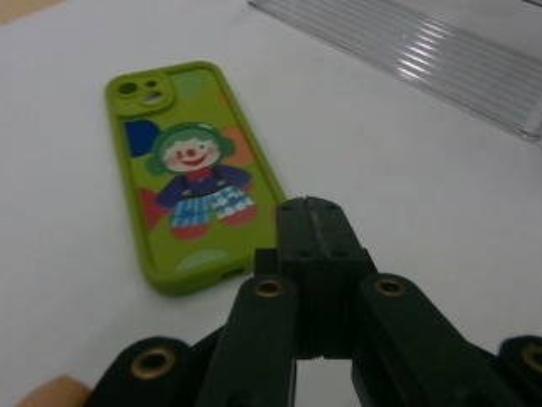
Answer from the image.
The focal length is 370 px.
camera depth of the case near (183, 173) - 19.8 cm.
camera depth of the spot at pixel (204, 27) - 29.8 cm.
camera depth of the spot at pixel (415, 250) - 18.9 cm.
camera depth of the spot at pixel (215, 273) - 16.8 cm.
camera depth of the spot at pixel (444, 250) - 18.9 cm.
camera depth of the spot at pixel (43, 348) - 15.6 cm.
